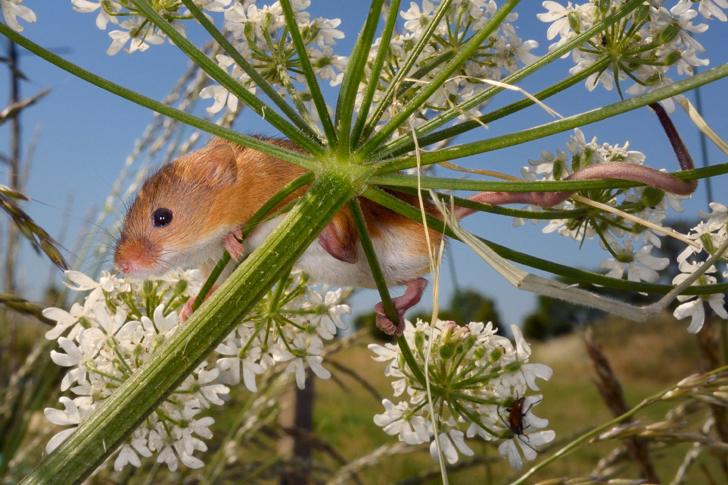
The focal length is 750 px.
| spatial distance the harvest mouse near (336, 257) to the surface at (382, 231) | 11 millimetres |
| the surface at (260, 348) camera depth | 137 millimetres |
| point-to-point distance the surface at (253, 159)–the surface at (512, 389) | 65 millimetres |
